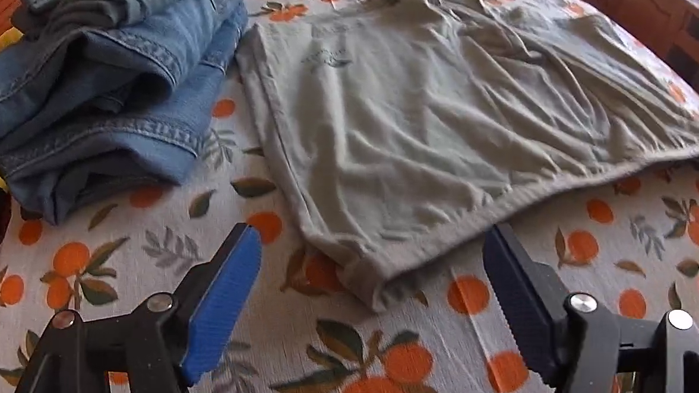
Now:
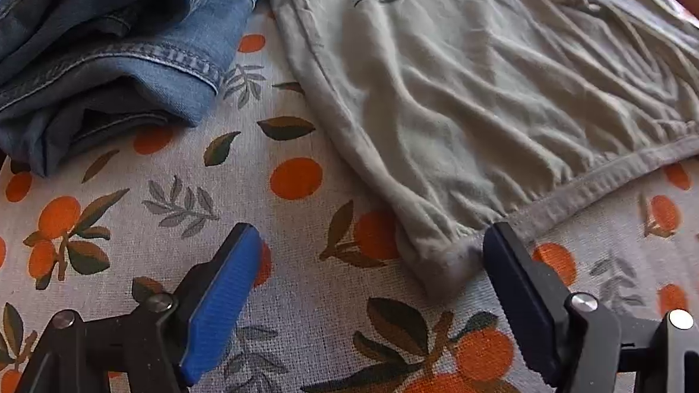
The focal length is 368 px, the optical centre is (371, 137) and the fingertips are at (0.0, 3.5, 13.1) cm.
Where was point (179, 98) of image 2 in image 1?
[166, 164]
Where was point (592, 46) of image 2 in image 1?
[525, 95]
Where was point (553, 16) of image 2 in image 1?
[491, 69]
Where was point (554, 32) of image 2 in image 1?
[490, 85]
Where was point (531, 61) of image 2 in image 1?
[462, 118]
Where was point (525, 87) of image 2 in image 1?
[454, 143]
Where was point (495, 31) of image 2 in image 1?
[433, 90]
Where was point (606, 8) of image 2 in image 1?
[547, 54]
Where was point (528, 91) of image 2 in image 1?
[457, 146]
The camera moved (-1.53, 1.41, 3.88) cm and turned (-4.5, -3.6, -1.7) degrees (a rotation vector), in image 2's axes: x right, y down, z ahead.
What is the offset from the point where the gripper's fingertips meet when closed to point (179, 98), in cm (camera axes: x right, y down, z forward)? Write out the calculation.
Same point in image 1: (166, 164)
Lens distortion: too large to triangulate
Estimated depth ~ 14.0 cm
Right of the camera ~ -8.1 cm
Down from the camera ~ -1.6 cm
Offset = (right, down, depth) - fingertips = (-8.1, -1.6, 14.0) - (0.0, 3.5, 13.1) = (-8.1, -5.1, 0.9) cm
If I closed now, would that point be between the fingertips? no
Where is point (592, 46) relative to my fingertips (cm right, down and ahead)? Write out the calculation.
Same point in image 1: (525, 95)
Lens distortion: too large to triangulate
Estimated depth ~ 20.5 cm
Right of the camera ~ 14.6 cm
Down from the camera ~ -6.0 cm
Offset = (right, down, depth) - fingertips = (14.6, -6.0, 20.5) - (0.0, 3.5, 13.1) = (14.6, -9.5, 7.4) cm
If I closed now, would that point be between the fingertips? no
